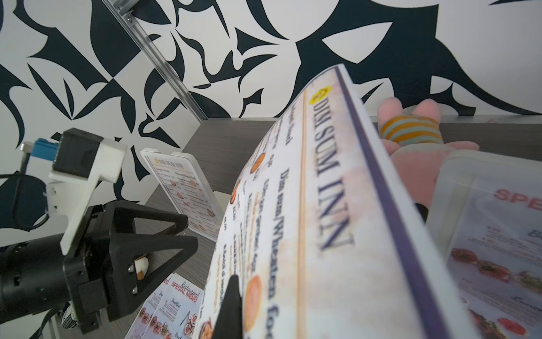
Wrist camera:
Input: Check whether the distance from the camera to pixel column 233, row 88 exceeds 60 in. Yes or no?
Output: no
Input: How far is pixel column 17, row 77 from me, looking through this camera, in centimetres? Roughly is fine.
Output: That's 43 cm.
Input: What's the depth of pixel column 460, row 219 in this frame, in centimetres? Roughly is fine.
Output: The camera is 18 cm from pixel column 460, row 219.
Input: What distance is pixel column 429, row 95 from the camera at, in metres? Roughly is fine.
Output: 0.43 m or so.
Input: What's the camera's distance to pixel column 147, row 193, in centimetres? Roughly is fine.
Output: Looks like 72 cm.
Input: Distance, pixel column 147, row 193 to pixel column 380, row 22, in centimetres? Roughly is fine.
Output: 78 cm
